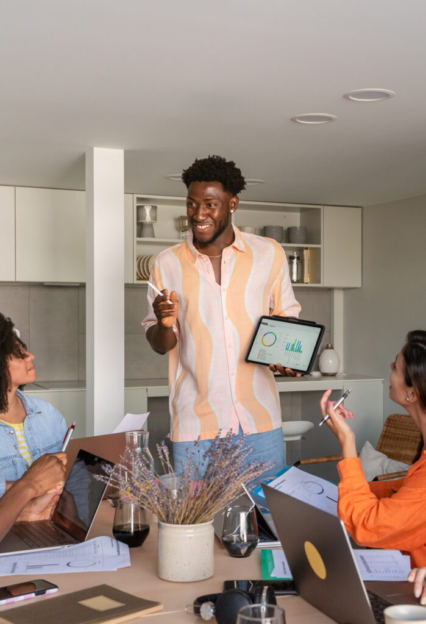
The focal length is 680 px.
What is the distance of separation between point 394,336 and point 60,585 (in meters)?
4.18

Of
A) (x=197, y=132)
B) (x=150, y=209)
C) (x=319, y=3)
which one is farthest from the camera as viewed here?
(x=150, y=209)

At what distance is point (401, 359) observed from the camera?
1852 mm

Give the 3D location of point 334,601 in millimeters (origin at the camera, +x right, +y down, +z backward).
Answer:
(215, 511, -1195)

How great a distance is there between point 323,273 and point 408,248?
28.2 inches

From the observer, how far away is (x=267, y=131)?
10.7ft

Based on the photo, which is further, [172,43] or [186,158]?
[186,158]

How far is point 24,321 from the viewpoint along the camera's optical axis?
5113 millimetres

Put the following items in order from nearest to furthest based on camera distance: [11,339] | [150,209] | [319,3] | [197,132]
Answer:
[319,3] → [11,339] → [197,132] → [150,209]

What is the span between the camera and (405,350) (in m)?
1.83

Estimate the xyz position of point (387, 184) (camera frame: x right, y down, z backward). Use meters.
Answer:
(1.18, -0.86, -4.58)

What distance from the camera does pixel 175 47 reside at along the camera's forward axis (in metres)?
2.23

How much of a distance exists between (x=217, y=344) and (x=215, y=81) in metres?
1.00

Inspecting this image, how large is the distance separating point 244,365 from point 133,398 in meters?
2.44

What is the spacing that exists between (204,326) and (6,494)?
0.96 meters

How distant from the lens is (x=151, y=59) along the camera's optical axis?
235cm

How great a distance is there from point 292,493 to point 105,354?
2.18 meters

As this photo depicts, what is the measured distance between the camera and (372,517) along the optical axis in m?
1.53

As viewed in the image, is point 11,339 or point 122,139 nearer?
point 11,339

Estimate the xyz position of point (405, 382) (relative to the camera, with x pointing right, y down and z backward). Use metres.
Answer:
(0.52, 0.19, -1.82)

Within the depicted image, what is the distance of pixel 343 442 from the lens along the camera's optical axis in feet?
5.47

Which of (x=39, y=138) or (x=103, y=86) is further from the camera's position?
(x=39, y=138)

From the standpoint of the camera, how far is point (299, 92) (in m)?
2.71
